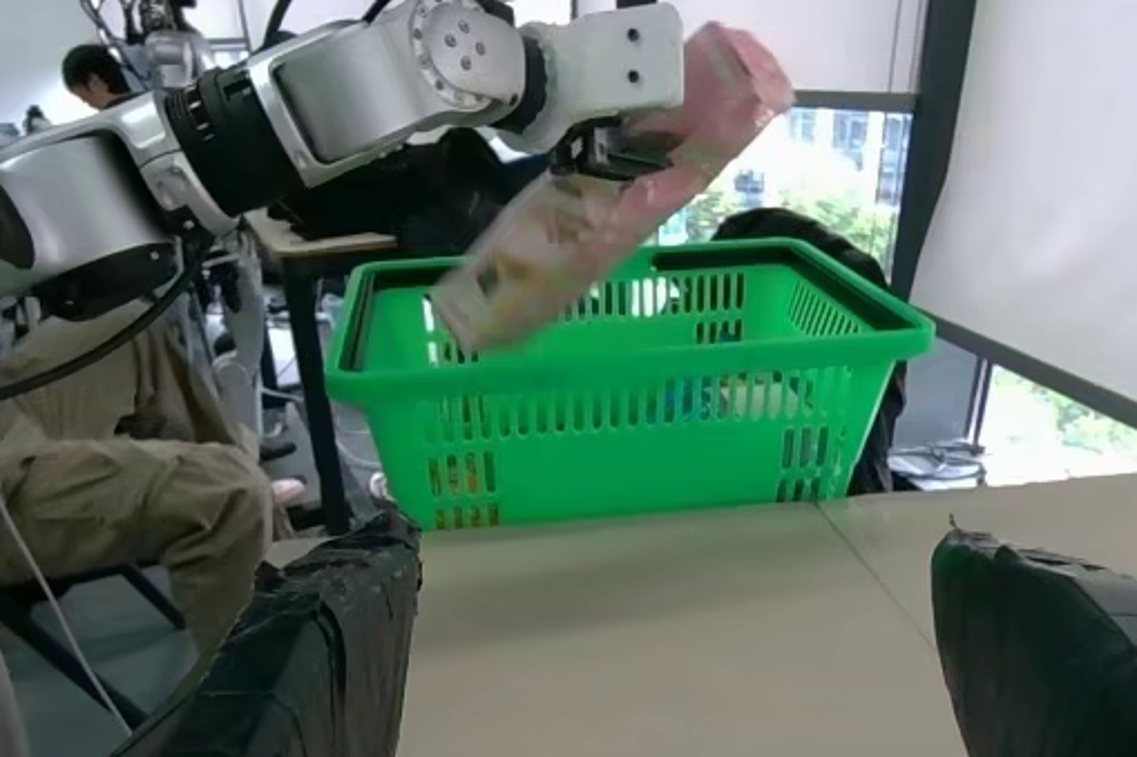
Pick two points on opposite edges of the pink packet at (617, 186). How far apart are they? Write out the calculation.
True size ~ 24.7 cm
Edges: (457, 335), (765, 50)
Apparent size = sqrt((765 - 457)**2 + (335 - 50)**2) = 420 px
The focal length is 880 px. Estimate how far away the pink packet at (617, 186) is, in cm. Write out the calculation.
Distance = focal length * true size / apparent size = 880 * 24.7 / 420 = 51.8 cm
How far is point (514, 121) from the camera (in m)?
0.418
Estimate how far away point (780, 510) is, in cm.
61.5
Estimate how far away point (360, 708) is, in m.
0.079
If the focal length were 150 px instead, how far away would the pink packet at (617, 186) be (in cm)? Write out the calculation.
Distance = focal length * true size / apparent size = 150 * 24.7 / 420 = 8.8 cm
